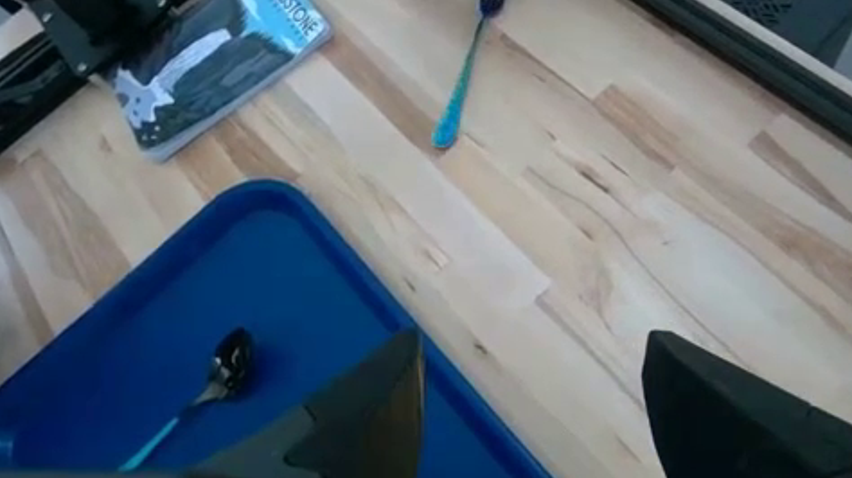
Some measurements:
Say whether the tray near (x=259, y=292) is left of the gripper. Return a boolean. true
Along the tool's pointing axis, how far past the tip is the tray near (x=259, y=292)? 0.358 m
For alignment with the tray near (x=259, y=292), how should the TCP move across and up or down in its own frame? left 0.202 m and down 0.142 m
